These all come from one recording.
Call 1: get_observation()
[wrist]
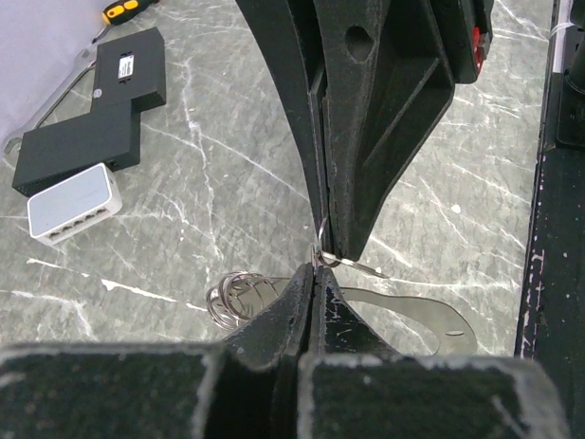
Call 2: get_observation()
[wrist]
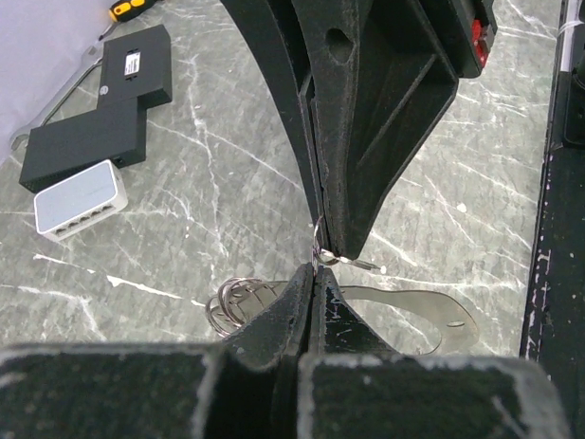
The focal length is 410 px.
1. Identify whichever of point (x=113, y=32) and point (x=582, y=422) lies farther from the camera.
point (x=113, y=32)
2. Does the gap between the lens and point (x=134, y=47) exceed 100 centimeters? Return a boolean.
false
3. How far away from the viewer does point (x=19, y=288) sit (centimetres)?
50.5
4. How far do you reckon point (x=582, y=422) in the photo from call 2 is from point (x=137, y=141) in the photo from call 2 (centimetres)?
56.0
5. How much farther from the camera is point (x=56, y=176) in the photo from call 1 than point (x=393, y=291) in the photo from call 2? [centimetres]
16.4
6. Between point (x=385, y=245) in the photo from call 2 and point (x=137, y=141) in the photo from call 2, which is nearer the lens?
point (x=385, y=245) in the photo from call 2
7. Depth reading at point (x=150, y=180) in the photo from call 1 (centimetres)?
54.0
